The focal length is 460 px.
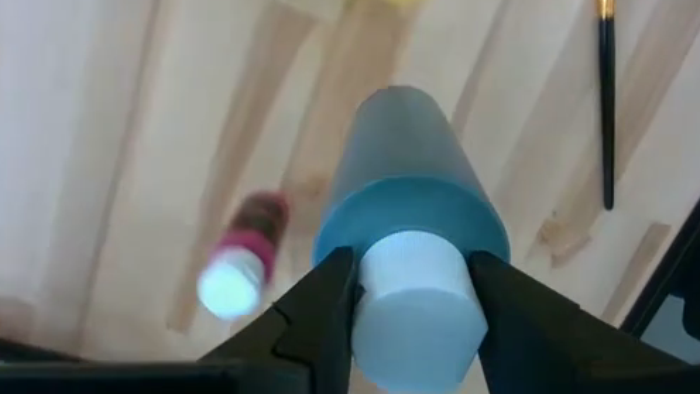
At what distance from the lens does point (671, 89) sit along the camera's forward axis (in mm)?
279

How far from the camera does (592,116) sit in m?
0.285

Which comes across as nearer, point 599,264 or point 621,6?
point 621,6

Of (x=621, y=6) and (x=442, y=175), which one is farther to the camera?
(x=621, y=6)

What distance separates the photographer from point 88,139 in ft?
0.937

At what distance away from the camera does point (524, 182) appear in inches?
11.79

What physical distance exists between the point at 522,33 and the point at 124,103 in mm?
244

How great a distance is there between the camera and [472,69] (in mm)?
275

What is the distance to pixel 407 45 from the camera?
27.0 cm

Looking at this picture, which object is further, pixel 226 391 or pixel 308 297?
pixel 308 297

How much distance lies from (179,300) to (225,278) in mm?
135

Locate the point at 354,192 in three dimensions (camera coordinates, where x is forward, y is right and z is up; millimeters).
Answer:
(108, 1, 1)

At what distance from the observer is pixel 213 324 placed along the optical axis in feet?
1.091

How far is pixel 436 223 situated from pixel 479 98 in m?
0.200

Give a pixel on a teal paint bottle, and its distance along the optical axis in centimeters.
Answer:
[405,199], 10.5 centimeters

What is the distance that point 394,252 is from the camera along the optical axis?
0.313 feet

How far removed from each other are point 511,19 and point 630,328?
248 mm

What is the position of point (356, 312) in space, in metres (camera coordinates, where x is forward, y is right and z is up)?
(0.088, 0.001, -0.022)
